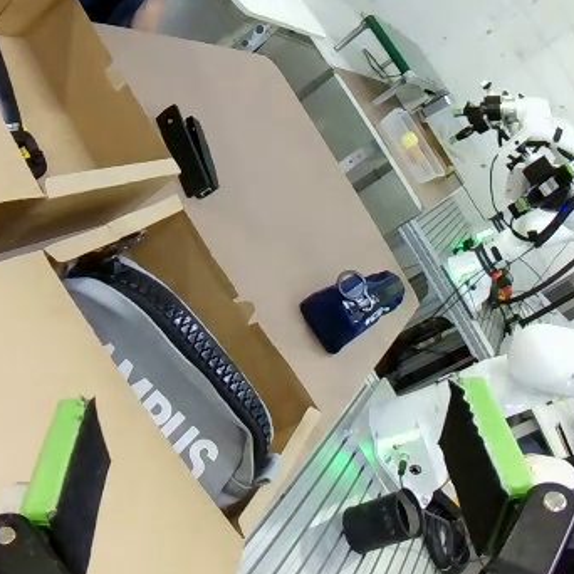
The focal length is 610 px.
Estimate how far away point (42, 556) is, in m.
0.085
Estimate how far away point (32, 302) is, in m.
0.348
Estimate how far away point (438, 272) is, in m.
1.933
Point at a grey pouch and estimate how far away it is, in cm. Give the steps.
Position in the image: (205, 407)
Opposite edges: (139, 397), (215, 339)
Size in the image = √((215 − 139)² + (397 − 339)²) = 96 px
True size ≈ 6.4 cm
Depth = focal length × true size ÷ size in the image = 610 × 6.4 ÷ 96 = 40.7 cm
